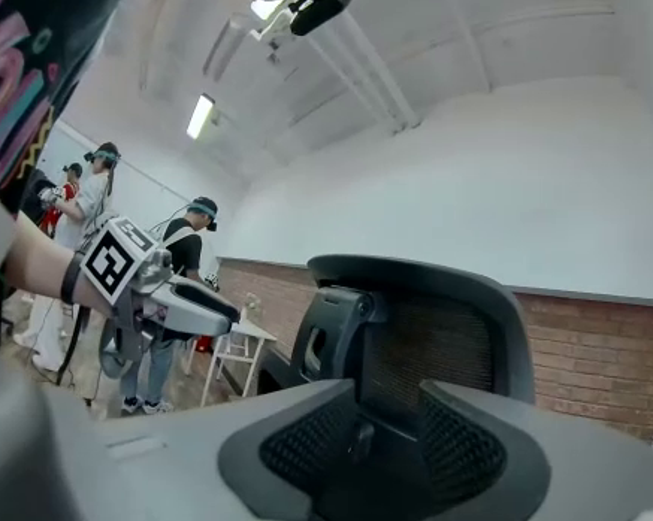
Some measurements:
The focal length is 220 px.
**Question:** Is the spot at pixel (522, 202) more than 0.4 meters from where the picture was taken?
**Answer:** yep

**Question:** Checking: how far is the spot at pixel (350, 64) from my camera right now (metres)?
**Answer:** 1.37

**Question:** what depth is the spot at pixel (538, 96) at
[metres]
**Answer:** 0.89

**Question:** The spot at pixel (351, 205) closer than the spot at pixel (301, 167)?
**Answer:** yep

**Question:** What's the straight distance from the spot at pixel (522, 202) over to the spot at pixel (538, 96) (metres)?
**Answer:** 0.94

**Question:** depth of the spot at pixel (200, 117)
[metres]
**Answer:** 2.69

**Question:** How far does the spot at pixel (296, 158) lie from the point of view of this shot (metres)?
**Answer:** 3.30

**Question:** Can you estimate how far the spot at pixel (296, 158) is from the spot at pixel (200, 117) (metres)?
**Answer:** 1.44

